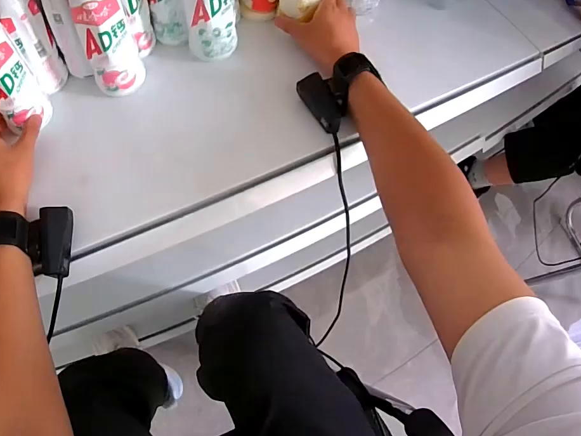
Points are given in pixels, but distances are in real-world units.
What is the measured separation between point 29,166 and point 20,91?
0.302 ft

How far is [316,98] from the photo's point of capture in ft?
1.44

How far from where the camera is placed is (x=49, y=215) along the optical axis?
0.33m

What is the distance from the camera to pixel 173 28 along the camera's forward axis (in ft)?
1.51

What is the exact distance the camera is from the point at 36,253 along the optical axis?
1.037ft

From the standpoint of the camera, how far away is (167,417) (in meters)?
0.92

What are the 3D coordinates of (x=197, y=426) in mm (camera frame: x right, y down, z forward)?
(-216, 567, 925)

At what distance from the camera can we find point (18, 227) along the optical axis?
0.992 feet

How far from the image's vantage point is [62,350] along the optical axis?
57.0cm

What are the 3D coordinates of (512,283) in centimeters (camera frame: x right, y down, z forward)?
(16.5, 4.9, 25.0)

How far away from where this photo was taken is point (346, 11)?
47.5 cm

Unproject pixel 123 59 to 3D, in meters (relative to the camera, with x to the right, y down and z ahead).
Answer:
(-0.186, -0.182, 0.390)

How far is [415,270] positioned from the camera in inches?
12.30
